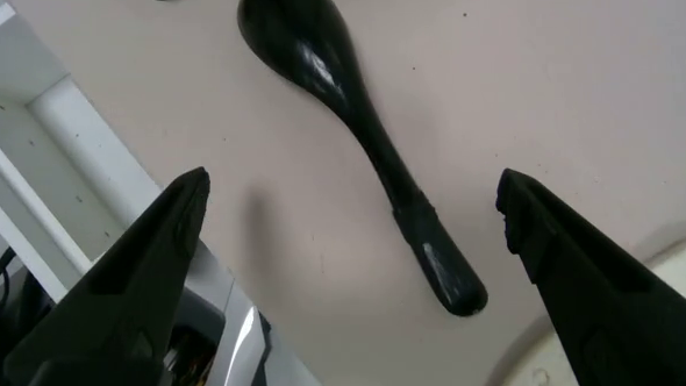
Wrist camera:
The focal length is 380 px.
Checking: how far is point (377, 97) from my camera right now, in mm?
Roughly 173 millimeters.

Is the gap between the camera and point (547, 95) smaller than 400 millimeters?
Yes.

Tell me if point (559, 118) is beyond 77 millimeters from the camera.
Yes.

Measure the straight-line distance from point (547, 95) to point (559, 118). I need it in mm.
Somewhere around 12 millimeters.

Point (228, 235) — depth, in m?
Maybe 0.162 meters.

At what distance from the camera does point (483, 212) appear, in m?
It's roughly 0.174 meters from the lens.

